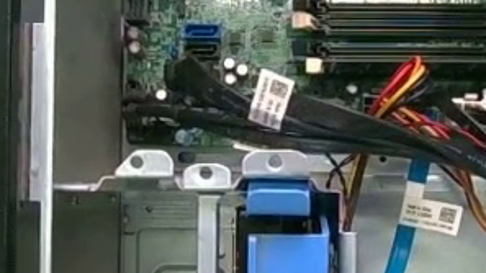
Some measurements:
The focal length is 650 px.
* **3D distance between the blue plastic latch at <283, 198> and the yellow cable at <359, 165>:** 0.101 meters
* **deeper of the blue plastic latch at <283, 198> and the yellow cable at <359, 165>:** the yellow cable
